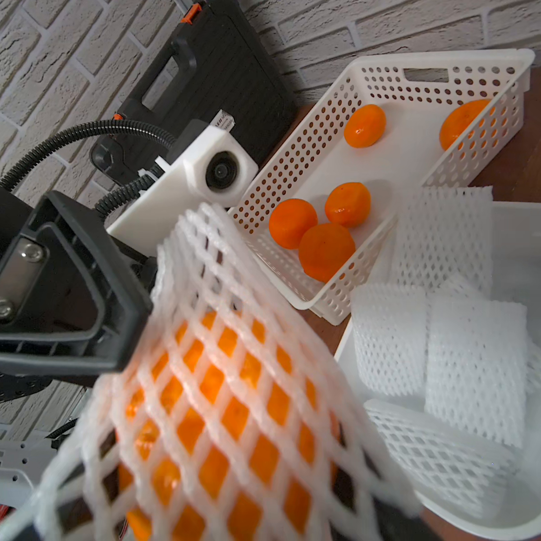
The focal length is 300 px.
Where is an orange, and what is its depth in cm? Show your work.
Pixel: (347, 204)
Endpoints: (329, 196), (370, 210)
Size in pixels = sqrt((370 - 329)**2 + (210 - 196)**2) = 43 px
Actual size ~ 5.6 cm
Depth = focal length * actual size / size in pixels = 300 * 5.6 / 43 = 39.1 cm
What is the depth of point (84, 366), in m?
0.094
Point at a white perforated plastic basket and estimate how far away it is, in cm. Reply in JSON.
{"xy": [314, 162], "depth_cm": 53.3}
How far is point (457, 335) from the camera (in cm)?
24.8
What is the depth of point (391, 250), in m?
0.307
